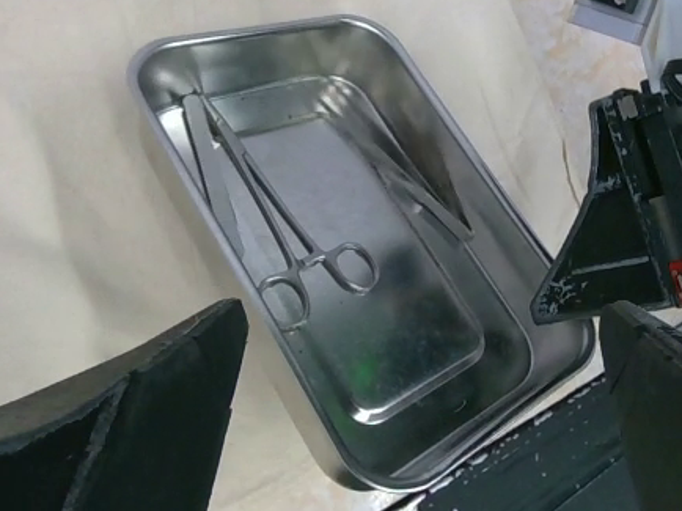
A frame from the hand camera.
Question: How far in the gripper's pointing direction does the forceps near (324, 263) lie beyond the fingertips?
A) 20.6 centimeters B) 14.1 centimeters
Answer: B

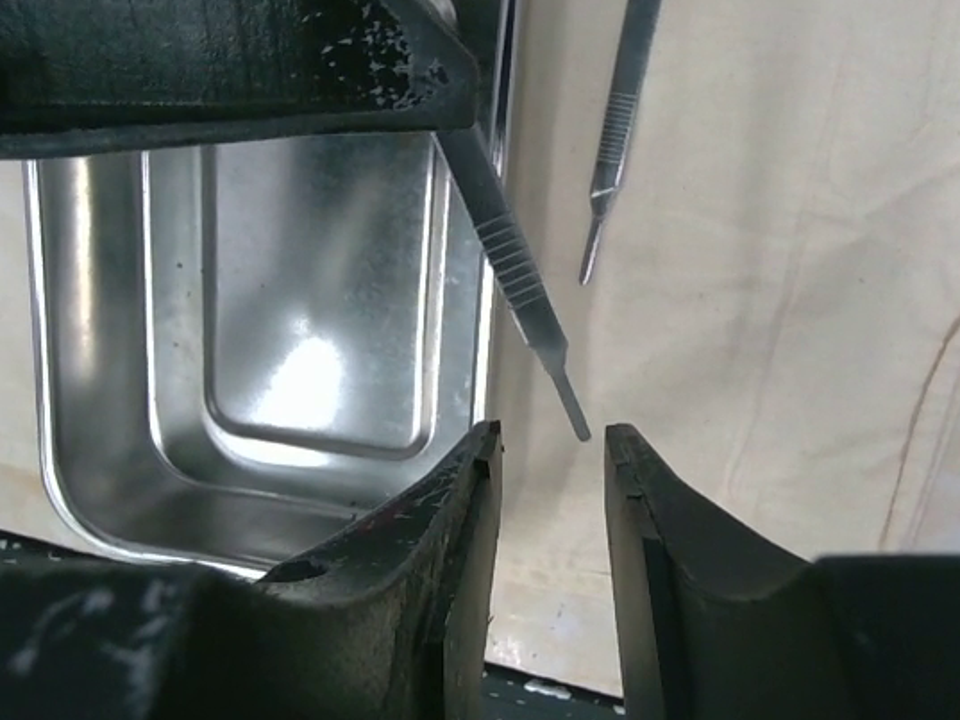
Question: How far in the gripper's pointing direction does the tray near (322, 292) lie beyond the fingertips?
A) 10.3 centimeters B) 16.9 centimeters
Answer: A

